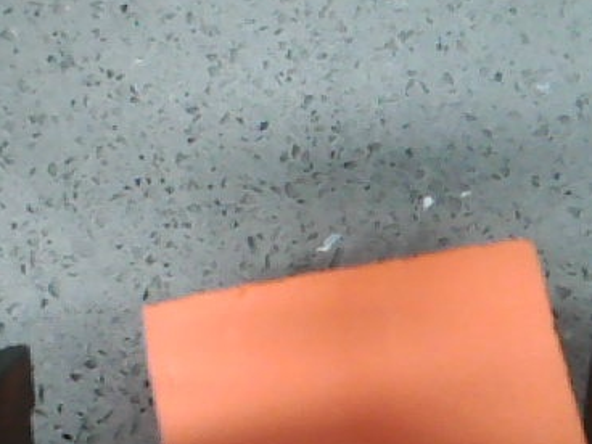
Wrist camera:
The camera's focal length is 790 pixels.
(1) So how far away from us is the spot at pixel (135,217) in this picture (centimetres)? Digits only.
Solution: 17.9
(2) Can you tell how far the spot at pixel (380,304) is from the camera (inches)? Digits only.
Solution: 4.5
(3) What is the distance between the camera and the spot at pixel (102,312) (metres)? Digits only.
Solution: 0.172
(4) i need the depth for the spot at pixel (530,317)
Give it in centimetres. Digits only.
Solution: 11.3
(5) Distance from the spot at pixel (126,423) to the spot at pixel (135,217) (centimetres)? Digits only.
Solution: 4.5
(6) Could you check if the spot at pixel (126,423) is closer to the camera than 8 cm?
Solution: No
